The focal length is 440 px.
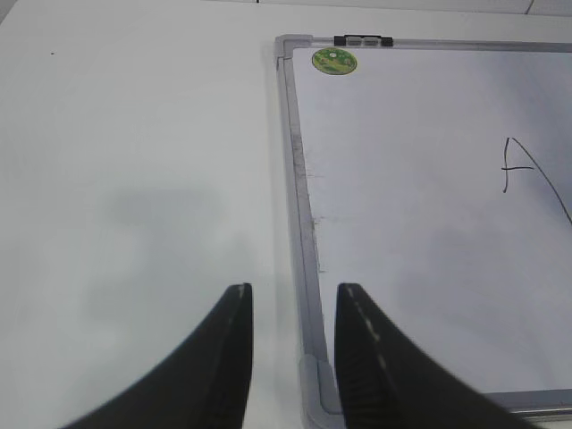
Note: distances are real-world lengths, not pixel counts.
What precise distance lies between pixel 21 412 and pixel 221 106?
0.33 metres

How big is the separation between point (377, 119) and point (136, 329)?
0.32m

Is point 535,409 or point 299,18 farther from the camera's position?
point 299,18

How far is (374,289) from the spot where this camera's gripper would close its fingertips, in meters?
0.24

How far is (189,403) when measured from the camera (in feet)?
0.22

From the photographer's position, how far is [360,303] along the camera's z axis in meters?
0.10

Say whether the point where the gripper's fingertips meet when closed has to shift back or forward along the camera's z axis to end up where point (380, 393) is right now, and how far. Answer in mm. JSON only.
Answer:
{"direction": "back", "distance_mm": 48}

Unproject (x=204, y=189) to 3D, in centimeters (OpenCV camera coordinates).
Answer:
(-7.5, -1.0, 40.5)

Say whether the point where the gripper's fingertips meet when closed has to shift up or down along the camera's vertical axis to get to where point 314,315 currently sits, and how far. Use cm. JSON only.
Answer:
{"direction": "down", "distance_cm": 5.1}

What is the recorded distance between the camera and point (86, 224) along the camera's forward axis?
1.222 ft

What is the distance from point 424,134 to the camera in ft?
1.54

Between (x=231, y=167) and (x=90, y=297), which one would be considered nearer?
(x=90, y=297)

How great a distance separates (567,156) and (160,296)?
0.42 meters

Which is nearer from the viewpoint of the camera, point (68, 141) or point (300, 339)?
point (300, 339)

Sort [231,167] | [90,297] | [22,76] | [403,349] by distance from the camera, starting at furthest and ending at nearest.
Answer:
1. [22,76]
2. [231,167]
3. [90,297]
4. [403,349]

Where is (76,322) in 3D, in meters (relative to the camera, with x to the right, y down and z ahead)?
(-0.150, 0.088, 0.317)

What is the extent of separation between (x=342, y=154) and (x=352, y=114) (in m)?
0.06

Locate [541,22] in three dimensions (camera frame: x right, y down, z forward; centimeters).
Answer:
(37.3, -25.8, 64.8)

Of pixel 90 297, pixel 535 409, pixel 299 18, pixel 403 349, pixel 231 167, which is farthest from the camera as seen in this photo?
pixel 299 18

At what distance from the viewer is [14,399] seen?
11.07 inches

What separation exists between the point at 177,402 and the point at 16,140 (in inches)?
17.67

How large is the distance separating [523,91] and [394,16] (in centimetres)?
21.3

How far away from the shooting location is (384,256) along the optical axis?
1.201 feet

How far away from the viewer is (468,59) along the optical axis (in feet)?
1.87

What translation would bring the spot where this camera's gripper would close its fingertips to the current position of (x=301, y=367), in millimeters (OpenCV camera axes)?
(8, 80, 183)

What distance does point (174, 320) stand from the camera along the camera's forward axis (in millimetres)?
321

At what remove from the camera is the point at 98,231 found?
369 mm
